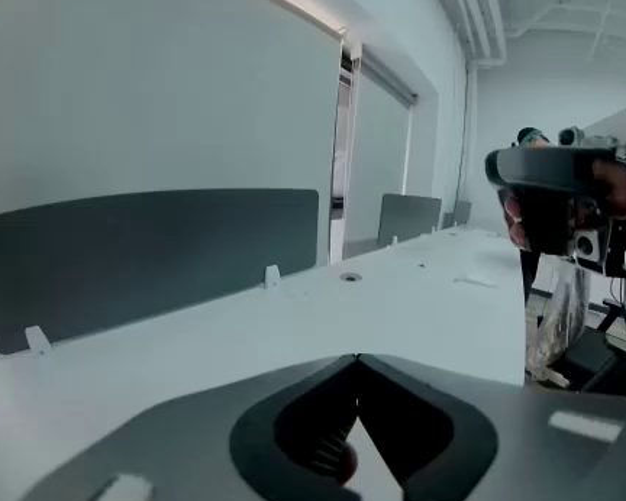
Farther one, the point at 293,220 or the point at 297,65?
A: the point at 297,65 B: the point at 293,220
A: the point at 297,65
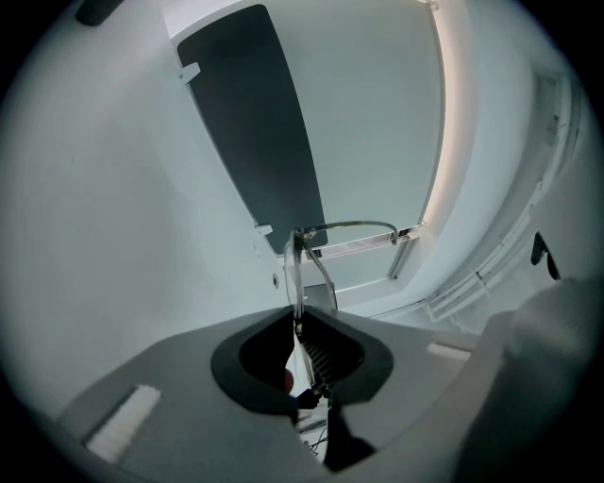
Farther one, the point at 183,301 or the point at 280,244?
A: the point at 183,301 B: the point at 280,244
B: the point at 280,244
